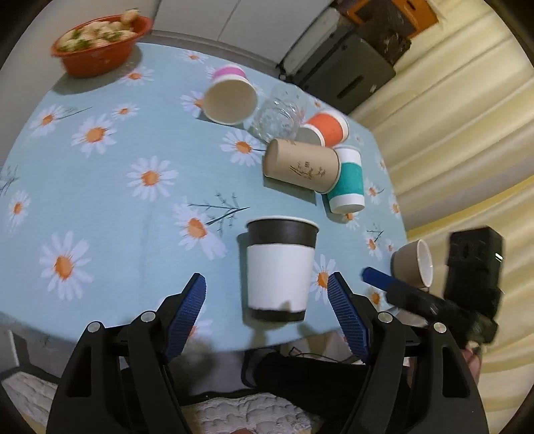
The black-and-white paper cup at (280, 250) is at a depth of 16.9 cm.
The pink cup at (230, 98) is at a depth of 23.0 cm.
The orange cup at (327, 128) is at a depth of 29.4 cm.
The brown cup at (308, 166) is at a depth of 24.3 cm.
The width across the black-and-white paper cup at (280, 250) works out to 5.8 cm.
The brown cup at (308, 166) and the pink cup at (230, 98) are 13.5 cm apart.
